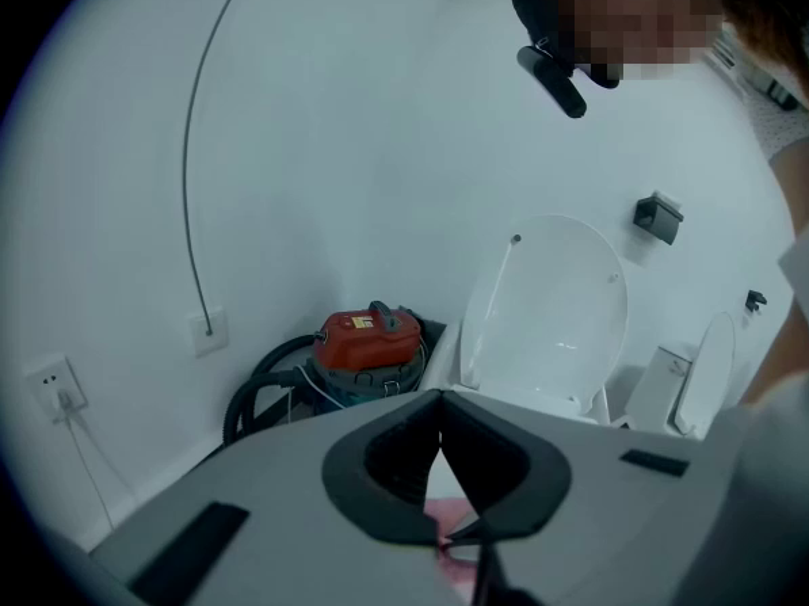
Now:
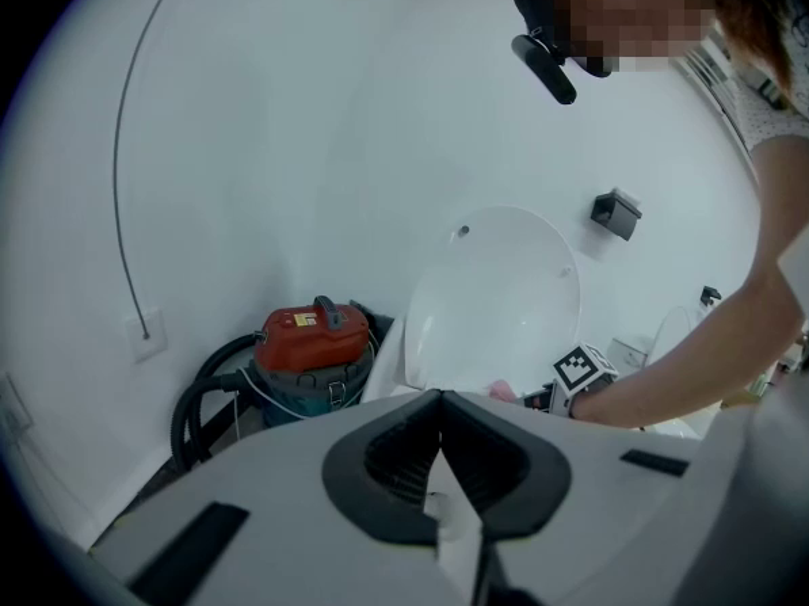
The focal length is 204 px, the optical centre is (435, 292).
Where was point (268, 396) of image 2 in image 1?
[325, 392]
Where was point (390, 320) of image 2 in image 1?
[442, 326]
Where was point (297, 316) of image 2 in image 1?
[355, 319]
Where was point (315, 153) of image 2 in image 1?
[364, 169]
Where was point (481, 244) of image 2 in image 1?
[531, 252]
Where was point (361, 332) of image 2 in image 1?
[414, 336]
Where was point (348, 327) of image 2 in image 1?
[403, 330]
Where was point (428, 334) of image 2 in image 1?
[482, 337]
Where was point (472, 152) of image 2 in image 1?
[514, 162]
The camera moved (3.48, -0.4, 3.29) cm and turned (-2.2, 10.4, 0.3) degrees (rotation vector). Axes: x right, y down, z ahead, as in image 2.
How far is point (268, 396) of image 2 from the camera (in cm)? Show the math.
Match in image 1: (325, 392)
Lens distortion: too large to triangulate
Estimated depth ≈ 37.9 cm
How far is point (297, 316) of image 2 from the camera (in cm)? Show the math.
Match in image 1: (355, 319)
Lens distortion: too large to triangulate
Estimated depth ≈ 47.0 cm
